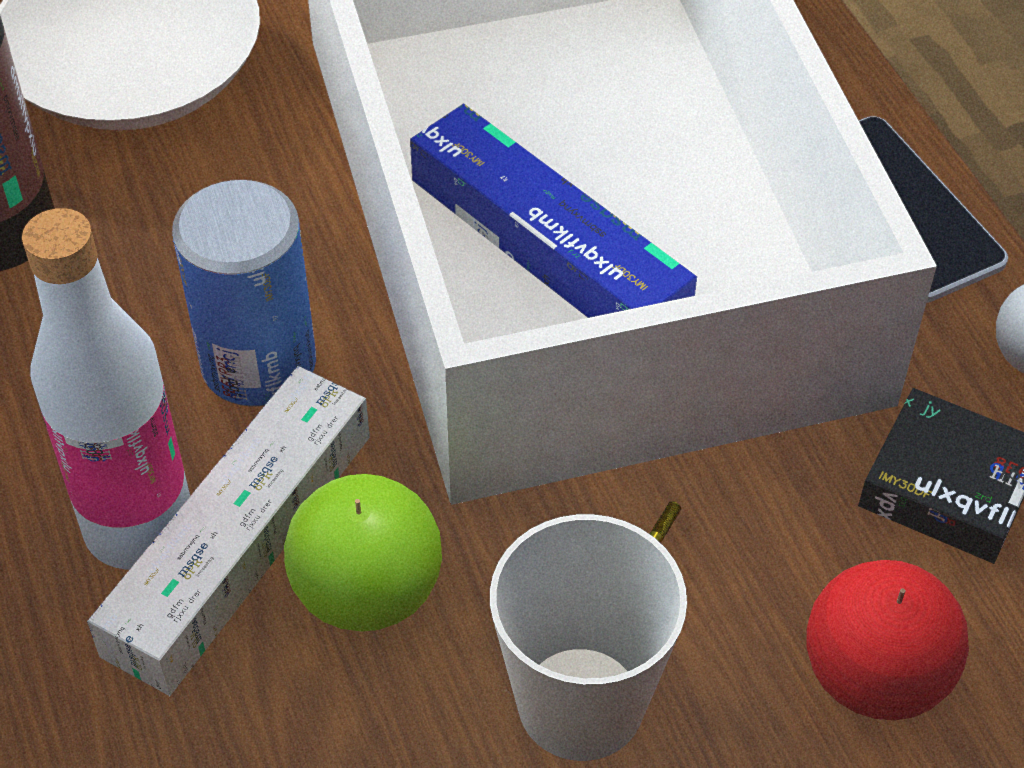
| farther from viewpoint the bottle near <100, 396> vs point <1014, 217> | point <1014, 217> |
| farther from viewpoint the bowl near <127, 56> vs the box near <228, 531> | the bowl |
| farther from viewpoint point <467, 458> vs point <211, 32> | point <211, 32> |
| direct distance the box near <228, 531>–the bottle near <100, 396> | 11.8 cm |
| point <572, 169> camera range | 116.1 cm |
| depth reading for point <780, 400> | 101.7 cm |
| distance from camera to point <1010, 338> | 103.8 cm |
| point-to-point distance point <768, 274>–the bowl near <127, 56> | 44.5 cm |
